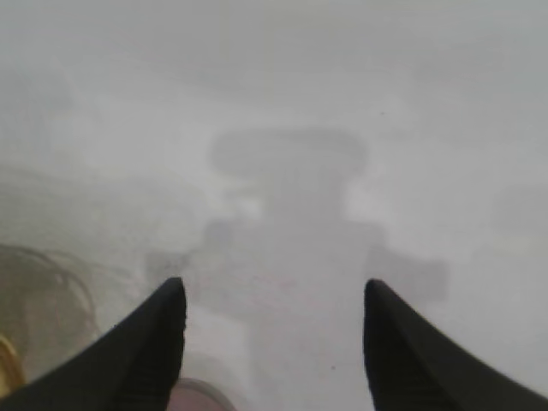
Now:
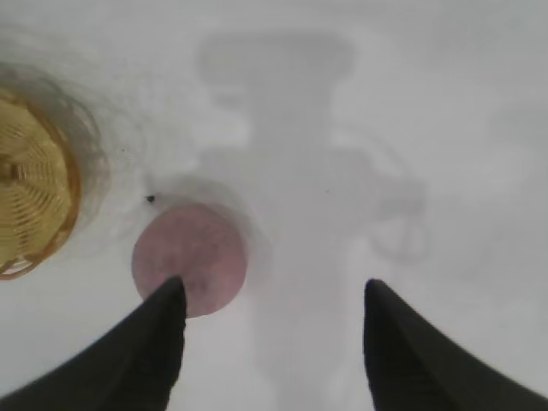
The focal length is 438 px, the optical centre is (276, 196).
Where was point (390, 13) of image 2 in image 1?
[385, 183]
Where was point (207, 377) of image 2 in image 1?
out of view
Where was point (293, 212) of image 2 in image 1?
[295, 390]
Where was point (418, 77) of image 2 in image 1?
[418, 244]
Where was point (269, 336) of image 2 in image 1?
out of view
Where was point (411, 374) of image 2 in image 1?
on the gripper
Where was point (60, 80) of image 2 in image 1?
[56, 255]
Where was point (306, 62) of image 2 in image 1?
[304, 231]
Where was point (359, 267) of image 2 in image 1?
out of view
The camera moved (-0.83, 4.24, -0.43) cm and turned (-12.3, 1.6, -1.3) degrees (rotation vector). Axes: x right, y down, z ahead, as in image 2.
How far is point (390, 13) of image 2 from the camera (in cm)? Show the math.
Match in image 1: (385, 183)
Lens distortion: small
With the camera's turn undone = (385, 183) rotated by (12.3, -1.6, 1.3) degrees = (376, 90)
Disparity in y = 90 - 13 = 77 px
Pixels from centre = 90 - 196 = -106 px
Depth = (focal length * move down - pixels from centre * move ahead) / disparity = (438 * 4.24 - (-106) * (-0.43)) / 77 = (1857.12 - 45.58) / 77 = 1811.54 / 77 = 23.5 cm
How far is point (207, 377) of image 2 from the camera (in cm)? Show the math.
Match in image 1: out of view, so can't triangulate
Depth ≈ 28.8 cm
